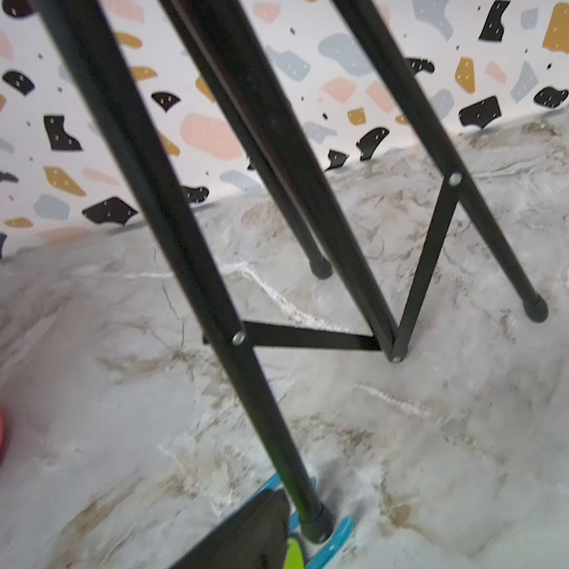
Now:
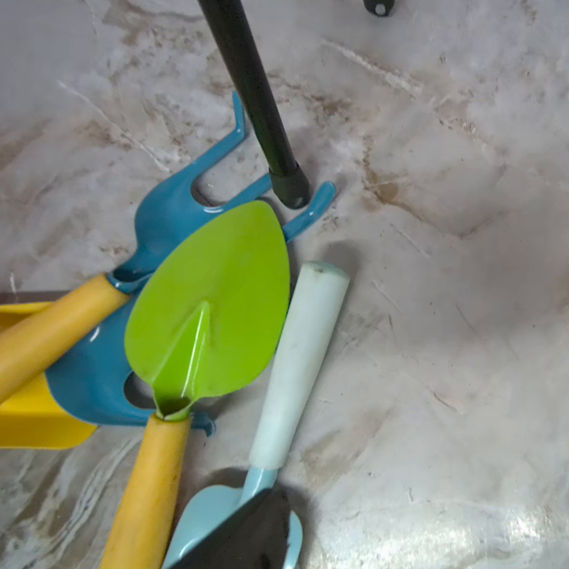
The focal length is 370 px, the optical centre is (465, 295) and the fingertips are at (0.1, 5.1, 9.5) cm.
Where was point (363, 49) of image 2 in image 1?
[384, 386]
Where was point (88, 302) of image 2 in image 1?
out of view
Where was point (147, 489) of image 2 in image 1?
out of view
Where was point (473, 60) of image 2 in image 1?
[469, 383]
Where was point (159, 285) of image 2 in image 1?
out of view
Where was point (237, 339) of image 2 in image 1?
out of view
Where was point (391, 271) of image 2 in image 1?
out of view
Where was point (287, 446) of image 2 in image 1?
out of view
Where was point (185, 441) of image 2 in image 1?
out of view
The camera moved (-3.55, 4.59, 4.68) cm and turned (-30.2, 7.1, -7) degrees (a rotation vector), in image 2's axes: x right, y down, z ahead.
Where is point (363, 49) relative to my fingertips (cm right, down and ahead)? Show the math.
Same point in image 1: (384, 386)
Lens distortion: small, but non-square pixels can throw off triangulation
Estimated depth ≈ 22.9 cm
Right of the camera ≈ -6.4 cm
Down from the camera ≈ -14.2 cm
From the fingertips = (right, down, depth) − fingertips = (-6.4, -14.2, 22.9) − (0.1, 5.1, 9.5) = (-6.5, -19.3, 13.4) cm
Between the fingers? no
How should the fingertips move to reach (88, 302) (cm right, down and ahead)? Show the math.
Same point in image 1: out of view, so can't triangulate
Estimated depth ≈ 18.7 cm
Right of the camera = (x − centre x) × depth ÷ focal length = (88 − 465) × 18.7 ÷ 370 = -19.1 cm
Down from the camera = (y − centre y) × depth ÷ focal length = (302 − 295) × 18.7 ÷ 370 = 0.4 cm
From the fingertips = (right, down, depth) − fingertips = (-19.1, 0.4, 18.7) − (0.1, 5.1, 9.5) = (-19.2, -4.7, 9.2) cm
Between the fingers? no
